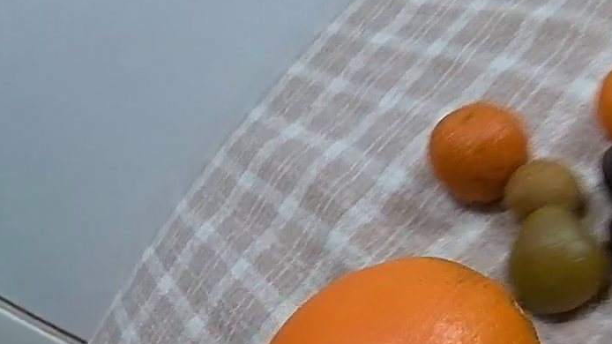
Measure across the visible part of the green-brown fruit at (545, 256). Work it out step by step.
Actual span ~ 3.1 cm
Edge pixels: (521, 227), (584, 301)
Span in pixels = sqrt((584 - 521)**2 + (301 - 227)**2) = 97 px
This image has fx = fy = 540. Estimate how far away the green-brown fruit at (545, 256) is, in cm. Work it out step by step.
Depth = focal length * actual span / span in pixels = 540 * 3.1 / 97 = 17.3 cm
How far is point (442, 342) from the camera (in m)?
0.099
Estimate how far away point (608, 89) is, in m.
0.186
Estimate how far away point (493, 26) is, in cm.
26.6
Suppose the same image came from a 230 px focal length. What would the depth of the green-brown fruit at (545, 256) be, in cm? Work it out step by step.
Depth = focal length * actual span / span in pixels = 230 * 3.1 / 97 = 7.4 cm
